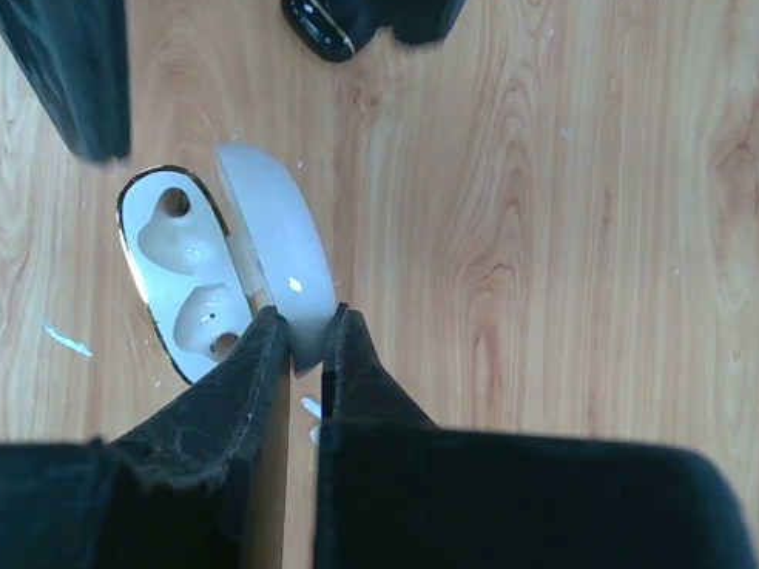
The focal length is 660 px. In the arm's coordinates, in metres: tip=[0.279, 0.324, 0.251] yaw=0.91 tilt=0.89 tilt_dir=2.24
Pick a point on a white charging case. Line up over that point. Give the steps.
White charging case: at (212, 273)
Going straight down, the gripper lands at: (202, 273)
Offset right in the picture ≈ -0.020 m
Offset up in the picture ≈ 0.012 m
Picture right, in the arm's axes = (cos(yaw), sin(yaw)) = (cos(0.91), sin(0.91)) = (0.614, 0.790)
Picture up, in the arm's axes = (-sin(yaw), cos(yaw)) = (-0.790, 0.614)
Move = offset right × picture right + offset up × picture up = -0.020 × (0.614, 0.790) + 0.012 × (-0.790, 0.614) = (-0.022, -0.008) m
Goal = tip + move = (0.279, 0.324) + (-0.022, -0.008) = (0.257, 0.316) m
Distance to move = √((-0.022)² + (-0.008)²) = 0.023 m
Lined up before the move (within 0.02 m)? 0.023 ≥ 0.02, so no
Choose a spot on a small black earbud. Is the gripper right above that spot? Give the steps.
Small black earbud: at (326, 0)
Going straight down, the gripper lands at: (202, 273)
Offset right in the picture ≈ 0.065 m
Offset up in the picture ≈ 0.149 m
Picture right, in the arm's axes = (cos(yaw), sin(yaw)) = (cos(0.91), sin(0.91)) = (0.614, 0.790)
Picture up, in the arm's axes = (-sin(yaw), cos(yaw)) = (-0.790, 0.614)
Move = offset right × picture right + offset up × picture up = 0.065 × (0.614, 0.790) + 0.149 × (-0.790, 0.614) = (-0.078, 0.143) m
Goal = tip + move = (0.279, 0.324) + (-0.078, 0.143) = (0.201, 0.467) m
Distance to move = √((-0.078)² + 0.143²) = 0.163 m
Lined up (within 0.02 m)? 0.163 ≥ 0.02, so no
